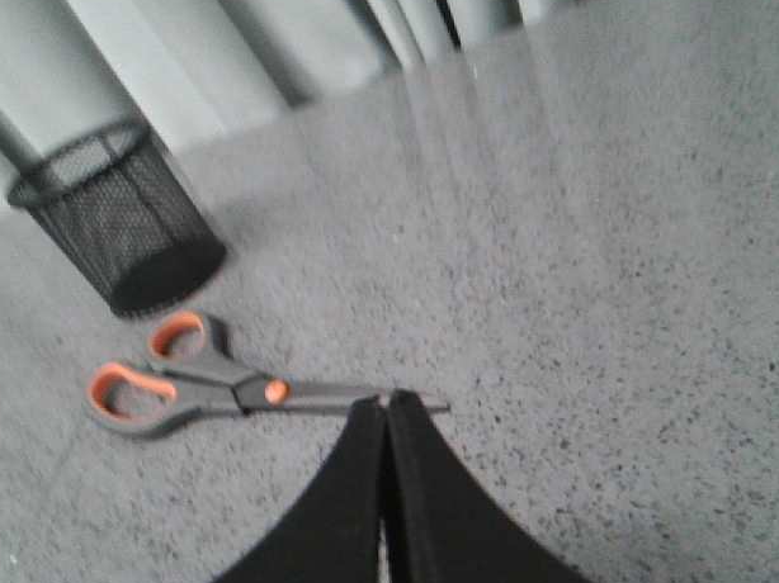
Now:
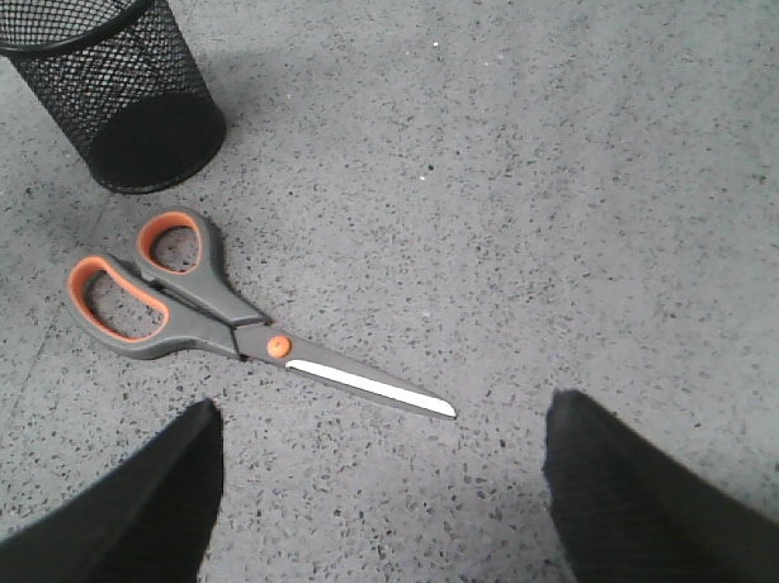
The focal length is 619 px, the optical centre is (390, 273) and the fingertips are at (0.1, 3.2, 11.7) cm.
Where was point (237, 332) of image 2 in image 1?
[238, 390]
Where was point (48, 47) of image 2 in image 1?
[57, 195]
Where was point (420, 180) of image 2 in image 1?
[393, 239]
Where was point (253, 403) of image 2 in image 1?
[257, 449]
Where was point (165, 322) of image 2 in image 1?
[173, 400]
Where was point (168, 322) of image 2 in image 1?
[175, 399]
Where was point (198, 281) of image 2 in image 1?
[201, 360]
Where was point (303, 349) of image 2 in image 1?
[300, 389]
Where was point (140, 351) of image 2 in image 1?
[152, 429]
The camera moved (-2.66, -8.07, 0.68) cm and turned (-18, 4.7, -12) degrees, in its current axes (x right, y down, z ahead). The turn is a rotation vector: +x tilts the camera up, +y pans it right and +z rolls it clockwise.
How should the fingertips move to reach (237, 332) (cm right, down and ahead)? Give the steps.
Same point in image 1: (238, 390)
Lens distortion: small
Corrected for the turn = (238, 390) rotated by (18, -4.7, 12) degrees = (182, 155)
Disparity in y = 155 - 332 = -177 px
Pixels from centre = 155 - 273 = -118 px
Depth = (focal length * move down - pixels from centre * move ahead) / disparity = (619 * (-8.07) - (-118) * 0.68) / (-177) = (-4995.33 - (-80.24)) / (-177) = -4915.09 / (-177) = 27.8 cm
Right of the camera = (x - centre x) * depth / focal length = (237 - 390) * 27.8 / 619 = -6.9 cm
Down from the camera = (y - centre y) * depth / focal length = (332 - 273) * 27.8 / 619 = 2.6 cm
Offset = (right, down, depth) - fingertips = (-6.9, 2.6, 27.8) - (0.1, 3.2, 11.7) = (-7.0, -0.6, 16.1) cm
Between the fingers? no
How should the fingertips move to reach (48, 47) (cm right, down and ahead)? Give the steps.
Same point in image 1: (57, 195)
Lens distortion: small
Corrected for the turn = (57, 195) rotated by (18, -4.7, 12) degrees = (-7, -117)
Disparity in y = -117 - 47 = -164 px
Pixels from centre = -117 - 273 = -390 px
Depth = (focal length * move down - pixels from centre * move ahead) / disparity = (619 * (-8.07) - (-390) * 0.68) / (-164) = (-4995.33 - (-265.2)) / (-164) = -4730.13 / (-164) = 28.8 cm
Right of the camera ~ -15.7 cm
Down from the camera ~ -10.4 cm
Offset = (right, down, depth) - fingertips = (-15.7, -10.4, 28.8) - (0.1, 3.2, 11.7) = (-15.8, -13.6, 17.1) cm
Between the fingers? no
